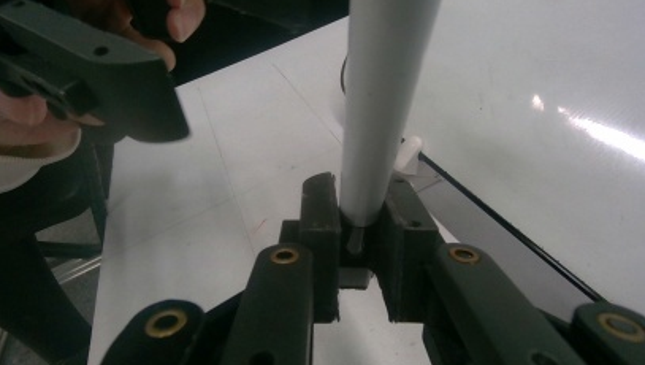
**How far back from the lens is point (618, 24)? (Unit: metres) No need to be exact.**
0.14 metres

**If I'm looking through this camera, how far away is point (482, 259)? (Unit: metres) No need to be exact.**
0.07 metres

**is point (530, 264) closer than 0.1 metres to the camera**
nope

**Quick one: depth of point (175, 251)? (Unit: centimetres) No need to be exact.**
24 centimetres

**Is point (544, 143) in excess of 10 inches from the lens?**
nope

